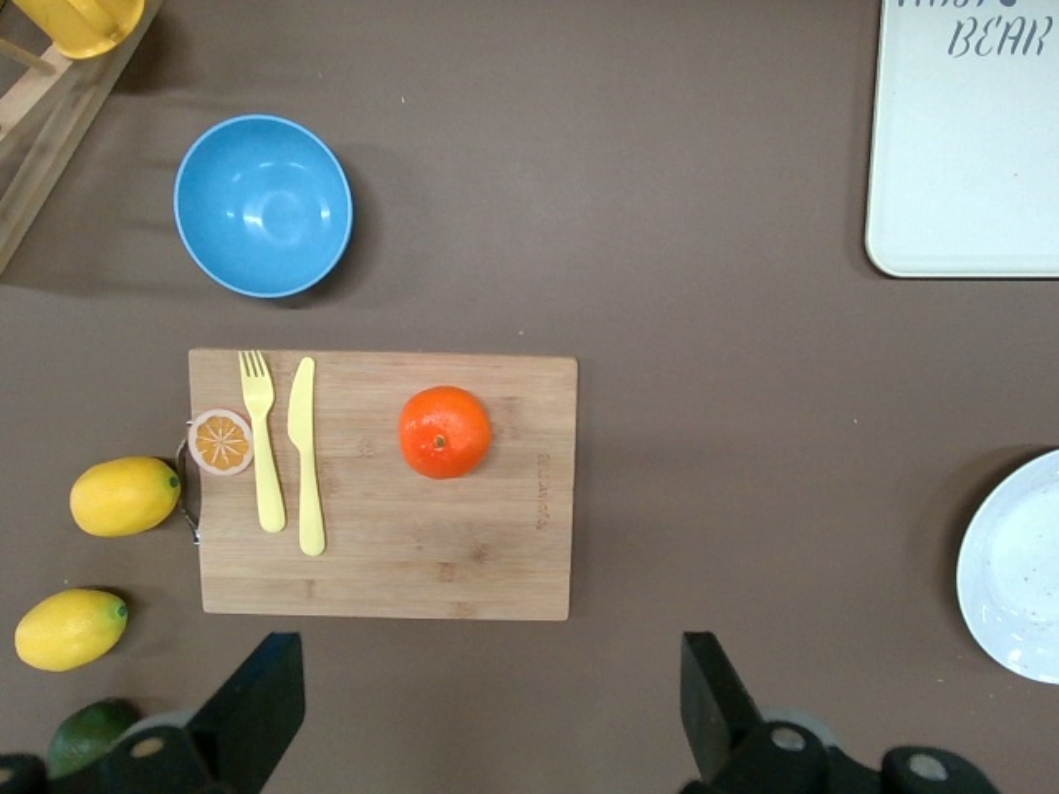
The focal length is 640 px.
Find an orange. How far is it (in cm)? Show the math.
Location: (447, 434)
Opposite edges: (399, 432), (490, 432)
Span in the image = 490 − 399 = 91 px
True span ≈ 7.2 cm
Depth = focal length × true span ÷ span in the image = 640 × 7.2 ÷ 91 = 50.6 cm
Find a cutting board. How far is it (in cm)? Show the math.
Location: (475, 545)
Opposite edges: (200, 480), (571, 489)
Span in the image = √((571 − 200)² + (489 − 480)²) = 371 px
True span ≈ 32.3 cm
Depth = focal length × true span ÷ span in the image = 640 × 32.3 ÷ 371 = 55.7 cm
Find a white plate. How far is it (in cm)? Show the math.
Location: (1010, 553)
Opposite edges: (1007, 478), (1007, 667)
Span in the image = 667 − 478 = 189 px
True span ≈ 17.8 cm
Depth = focal length × true span ÷ span in the image = 640 × 17.8 ÷ 189 = 60.3 cm
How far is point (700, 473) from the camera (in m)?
0.576
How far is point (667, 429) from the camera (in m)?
0.570
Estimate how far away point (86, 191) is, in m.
0.535
